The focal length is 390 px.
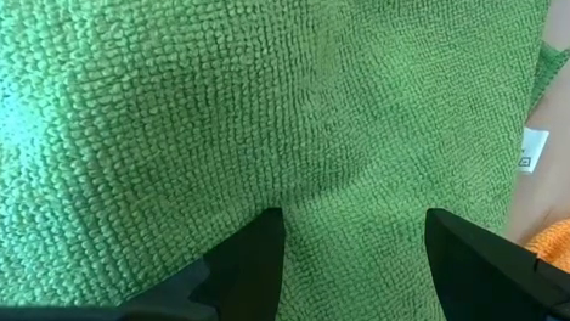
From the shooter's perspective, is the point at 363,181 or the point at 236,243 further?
the point at 363,181

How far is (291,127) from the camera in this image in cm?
10.5

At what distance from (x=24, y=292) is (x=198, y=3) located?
70 millimetres

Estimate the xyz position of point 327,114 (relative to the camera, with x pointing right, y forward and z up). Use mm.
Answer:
(12, 111, 13)

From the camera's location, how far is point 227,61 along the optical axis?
0.091 metres

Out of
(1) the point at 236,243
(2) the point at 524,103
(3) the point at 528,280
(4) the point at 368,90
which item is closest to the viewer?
(3) the point at 528,280

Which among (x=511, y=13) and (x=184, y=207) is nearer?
(x=184, y=207)

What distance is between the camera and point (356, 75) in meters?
0.118

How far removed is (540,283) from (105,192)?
0.273 feet

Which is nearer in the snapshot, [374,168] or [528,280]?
[528,280]

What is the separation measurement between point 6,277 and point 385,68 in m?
0.109

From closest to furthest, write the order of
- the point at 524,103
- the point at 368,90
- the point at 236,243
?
the point at 236,243
the point at 368,90
the point at 524,103

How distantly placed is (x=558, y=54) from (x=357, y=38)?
10.5cm

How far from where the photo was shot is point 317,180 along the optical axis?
113 mm

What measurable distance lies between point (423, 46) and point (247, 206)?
0.078 m

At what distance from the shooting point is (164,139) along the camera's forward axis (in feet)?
0.293

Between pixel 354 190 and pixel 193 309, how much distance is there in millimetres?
72

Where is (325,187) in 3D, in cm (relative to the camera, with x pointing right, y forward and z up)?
(1.2, 11.5, -0.8)

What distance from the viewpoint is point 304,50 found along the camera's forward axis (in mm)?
102

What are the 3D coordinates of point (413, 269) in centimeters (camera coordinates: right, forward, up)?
(4.2, 12.5, -3.5)

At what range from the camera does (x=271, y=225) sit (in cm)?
9.4

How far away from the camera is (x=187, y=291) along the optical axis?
6.4cm

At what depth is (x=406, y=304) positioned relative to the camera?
0.124 metres
